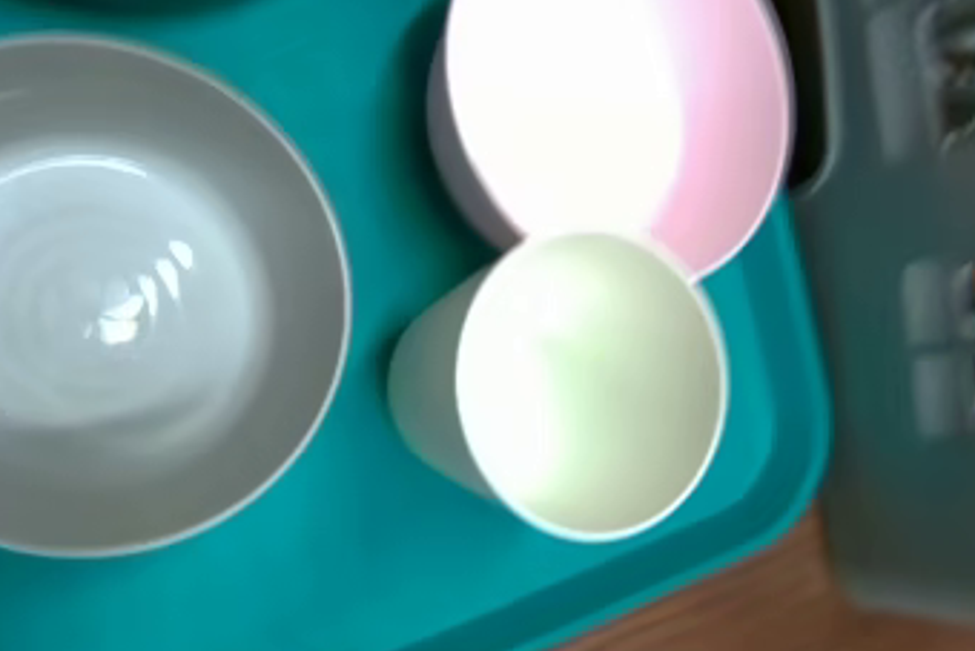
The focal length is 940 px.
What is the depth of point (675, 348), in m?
0.255
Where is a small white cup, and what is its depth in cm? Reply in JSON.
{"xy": [560, 371], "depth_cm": 29.8}
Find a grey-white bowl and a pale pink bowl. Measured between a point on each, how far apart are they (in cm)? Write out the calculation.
Grey-white bowl: at (70, 265), depth: about 25.1 cm
Pale pink bowl: at (612, 84), depth: about 32.3 cm
Gap across the image: about 17.1 cm
Depth gap = 32.3 - 25.1 = 7.2 cm
Distance = sqrt(gap across the image^2 + depth gap^2) = sqrt(17.1^2 + 7.2^2) = 18.6 cm
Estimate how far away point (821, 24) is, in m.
0.328
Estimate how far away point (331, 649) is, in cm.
28.6
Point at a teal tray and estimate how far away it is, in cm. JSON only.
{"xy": [279, 632], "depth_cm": 27.9}
